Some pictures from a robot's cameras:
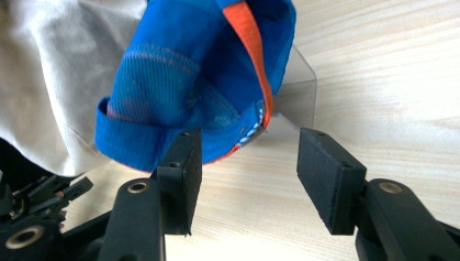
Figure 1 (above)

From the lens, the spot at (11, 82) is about 197 mm away.
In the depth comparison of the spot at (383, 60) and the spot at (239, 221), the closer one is the spot at (383, 60).
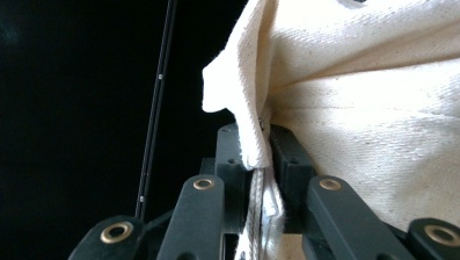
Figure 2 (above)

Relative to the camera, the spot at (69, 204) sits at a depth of 1099 mm.
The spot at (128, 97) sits 1157 mm from the camera.
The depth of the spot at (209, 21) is 1285 mm.
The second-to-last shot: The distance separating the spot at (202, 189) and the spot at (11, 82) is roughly 210 mm.
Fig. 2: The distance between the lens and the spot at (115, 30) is 1139 mm.
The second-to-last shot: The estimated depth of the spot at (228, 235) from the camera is 254 mm.
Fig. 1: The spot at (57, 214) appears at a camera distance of 378 mm.
